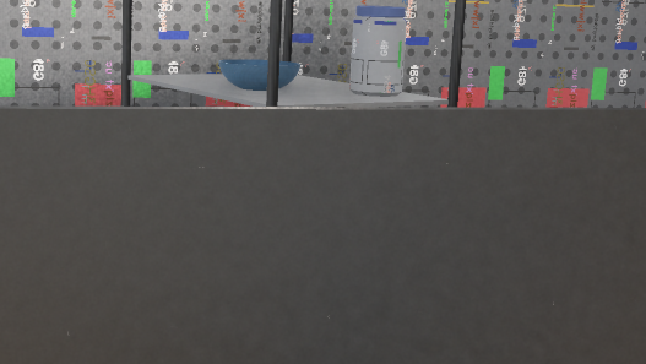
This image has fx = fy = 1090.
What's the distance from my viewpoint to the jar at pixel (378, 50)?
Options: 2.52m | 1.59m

1.59m

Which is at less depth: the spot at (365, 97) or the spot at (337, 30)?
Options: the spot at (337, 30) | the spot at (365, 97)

the spot at (365, 97)

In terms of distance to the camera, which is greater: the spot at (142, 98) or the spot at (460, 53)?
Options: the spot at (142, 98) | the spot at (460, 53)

the spot at (142, 98)

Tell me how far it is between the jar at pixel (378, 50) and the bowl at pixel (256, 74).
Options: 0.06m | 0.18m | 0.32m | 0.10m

0.18m

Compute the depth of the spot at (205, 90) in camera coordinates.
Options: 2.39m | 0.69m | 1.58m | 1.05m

1.58m

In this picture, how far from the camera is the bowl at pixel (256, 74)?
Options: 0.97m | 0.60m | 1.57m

1.57m

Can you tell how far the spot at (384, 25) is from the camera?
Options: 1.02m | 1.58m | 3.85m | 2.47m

1.58m

